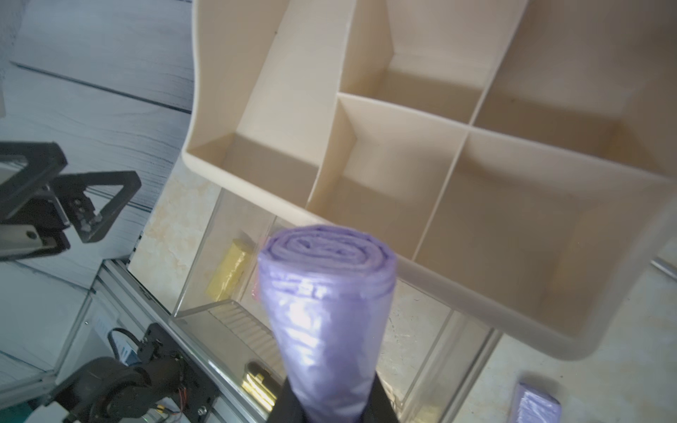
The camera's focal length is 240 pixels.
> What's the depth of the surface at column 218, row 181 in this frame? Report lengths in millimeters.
It's 132 millimeters away.
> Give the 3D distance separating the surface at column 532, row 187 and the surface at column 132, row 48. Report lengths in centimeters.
I get 61.0 centimeters.
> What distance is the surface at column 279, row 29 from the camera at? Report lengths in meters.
About 0.150 meters from the camera.
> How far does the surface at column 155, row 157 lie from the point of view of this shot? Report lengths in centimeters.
About 53.8 centimeters.
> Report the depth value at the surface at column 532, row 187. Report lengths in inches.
3.9 inches or so.
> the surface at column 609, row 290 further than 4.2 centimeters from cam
yes
